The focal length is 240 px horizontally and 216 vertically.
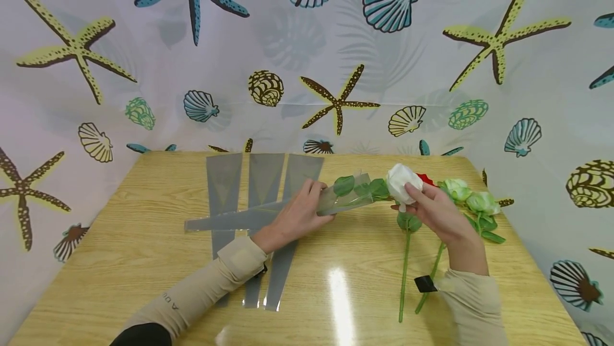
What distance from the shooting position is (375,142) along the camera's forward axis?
69.5 centimetres

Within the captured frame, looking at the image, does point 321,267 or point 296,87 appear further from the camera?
point 296,87

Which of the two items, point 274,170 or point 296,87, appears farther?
point 274,170

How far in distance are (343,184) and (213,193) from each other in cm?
35.2

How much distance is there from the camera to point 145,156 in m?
0.716

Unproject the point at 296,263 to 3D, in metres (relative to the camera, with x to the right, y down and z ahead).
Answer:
(-0.019, 0.212, 0.505)

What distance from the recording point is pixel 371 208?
23.89 inches

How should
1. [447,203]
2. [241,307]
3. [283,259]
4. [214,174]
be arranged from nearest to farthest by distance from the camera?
[447,203]
[241,307]
[283,259]
[214,174]

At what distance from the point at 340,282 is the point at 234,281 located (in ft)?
0.676

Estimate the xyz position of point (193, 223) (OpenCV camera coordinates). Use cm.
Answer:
(-25.7, 12.9, 55.1)

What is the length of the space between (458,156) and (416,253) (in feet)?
1.277

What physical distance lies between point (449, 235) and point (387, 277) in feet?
0.548

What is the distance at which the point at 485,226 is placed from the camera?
558 millimetres

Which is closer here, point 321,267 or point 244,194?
point 321,267

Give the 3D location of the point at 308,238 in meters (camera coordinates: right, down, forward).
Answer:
(0.007, 0.163, 0.541)

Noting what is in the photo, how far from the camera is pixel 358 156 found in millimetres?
727

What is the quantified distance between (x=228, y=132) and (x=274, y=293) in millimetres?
463

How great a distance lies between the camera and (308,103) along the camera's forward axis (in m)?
0.591

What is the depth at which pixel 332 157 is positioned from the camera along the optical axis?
0.726 m

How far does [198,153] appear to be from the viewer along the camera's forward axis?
730 mm

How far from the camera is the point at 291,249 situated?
524 millimetres

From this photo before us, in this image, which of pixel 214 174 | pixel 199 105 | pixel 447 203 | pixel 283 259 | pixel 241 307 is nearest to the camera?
pixel 447 203

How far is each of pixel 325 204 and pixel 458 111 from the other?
43.6 centimetres
